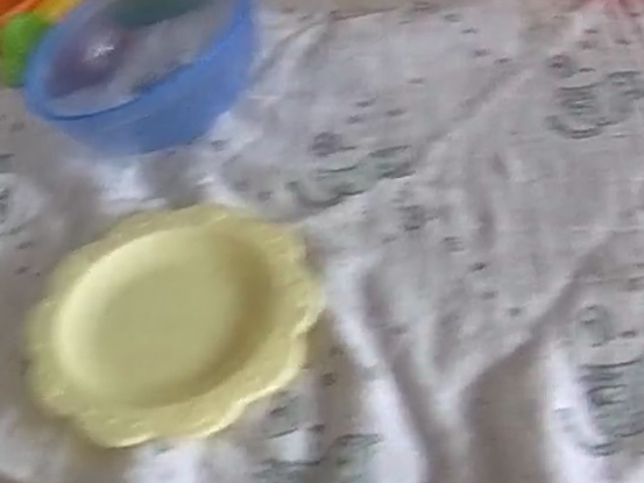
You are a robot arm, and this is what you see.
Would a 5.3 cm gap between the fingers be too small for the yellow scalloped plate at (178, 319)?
yes
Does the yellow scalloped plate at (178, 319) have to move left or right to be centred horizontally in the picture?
right
